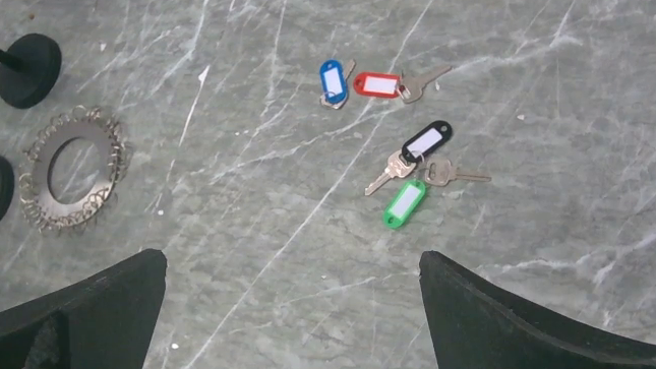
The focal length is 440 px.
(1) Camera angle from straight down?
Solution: 24 deg
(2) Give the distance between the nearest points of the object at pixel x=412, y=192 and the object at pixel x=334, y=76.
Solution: 10.6 cm
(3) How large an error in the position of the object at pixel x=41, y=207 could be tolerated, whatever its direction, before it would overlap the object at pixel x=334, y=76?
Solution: 24.7 cm
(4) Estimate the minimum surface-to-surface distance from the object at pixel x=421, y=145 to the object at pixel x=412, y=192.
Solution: 1.8 cm
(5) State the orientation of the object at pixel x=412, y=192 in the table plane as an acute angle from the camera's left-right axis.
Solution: 50 deg
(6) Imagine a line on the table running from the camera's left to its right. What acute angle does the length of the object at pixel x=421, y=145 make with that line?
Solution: 35 deg
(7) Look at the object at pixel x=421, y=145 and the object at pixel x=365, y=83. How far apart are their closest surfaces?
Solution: 4.6 cm
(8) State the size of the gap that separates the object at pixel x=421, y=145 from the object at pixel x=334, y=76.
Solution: 7.8 cm
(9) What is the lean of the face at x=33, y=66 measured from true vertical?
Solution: 85 deg
